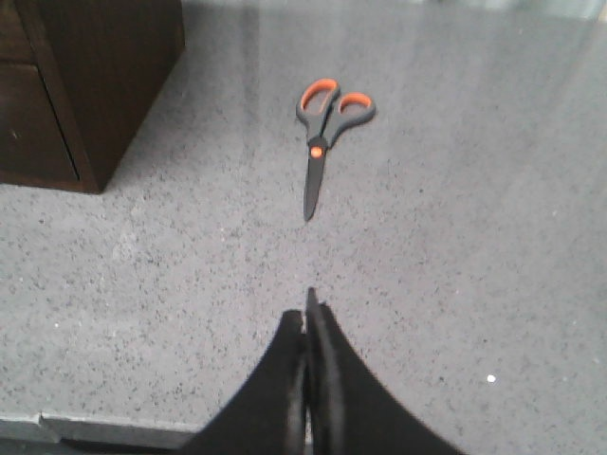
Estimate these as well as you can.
Prompt: How distant is the surface at 443,85 from the surface at 59,181? Tell me briefly.
Response: roughly 405 millimetres

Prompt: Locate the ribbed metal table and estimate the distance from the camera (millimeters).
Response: I don't see any ribbed metal table in this image.

Prompt: What's the range from the camera to the surface at 381,346? Answer in a sentence.
Response: The surface at 381,346 sits about 306 millimetres away.

Prompt: Where in the image can you see the scissors?
Response: 321,143

Prompt: What depth would a depth sensor at the camera report for the grey table at 473,285? Tell me briefly.
Response: 344 millimetres or so.

